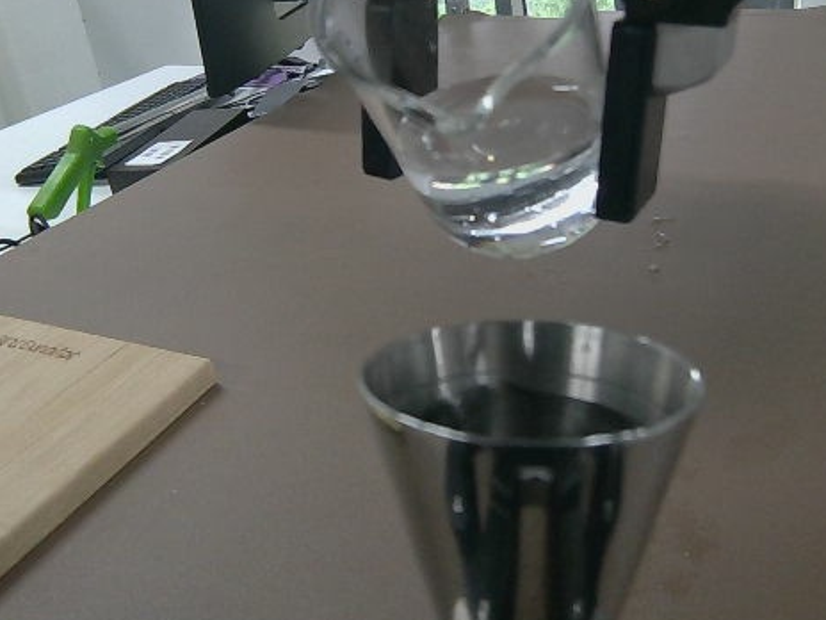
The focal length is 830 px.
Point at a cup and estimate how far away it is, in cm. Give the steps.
Position in the image: (481, 102)
Endpoints: (335, 65), (604, 65)
Apparent size = 604 - 335 = 269 px
Actual size ~ 4.8 cm
Depth = focal length * actual size / apparent size = 830 * 4.8 / 269 = 14.8 cm
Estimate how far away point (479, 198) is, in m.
0.153
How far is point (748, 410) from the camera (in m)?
0.416
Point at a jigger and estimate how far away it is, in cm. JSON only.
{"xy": [536, 503], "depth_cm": 12.0}
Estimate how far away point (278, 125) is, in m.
0.944
